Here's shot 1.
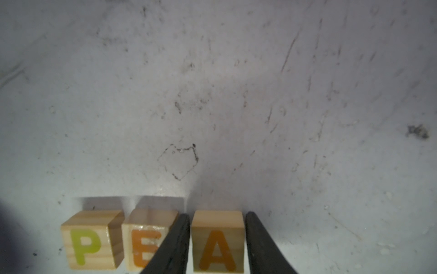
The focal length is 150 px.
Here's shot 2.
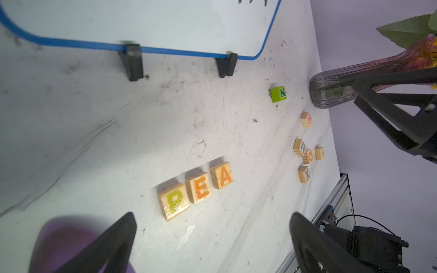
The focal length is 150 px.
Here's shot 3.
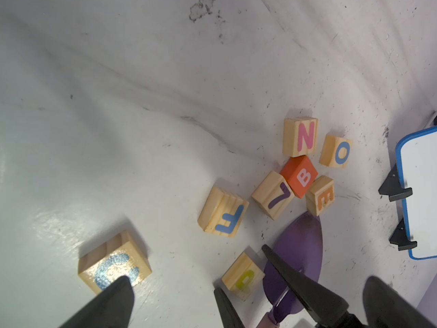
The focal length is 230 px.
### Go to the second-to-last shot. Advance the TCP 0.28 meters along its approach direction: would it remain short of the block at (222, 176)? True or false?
False

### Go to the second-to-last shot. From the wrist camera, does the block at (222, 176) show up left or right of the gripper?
Right, I think.

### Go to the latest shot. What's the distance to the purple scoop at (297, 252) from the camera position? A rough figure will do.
0.23 meters from the camera.

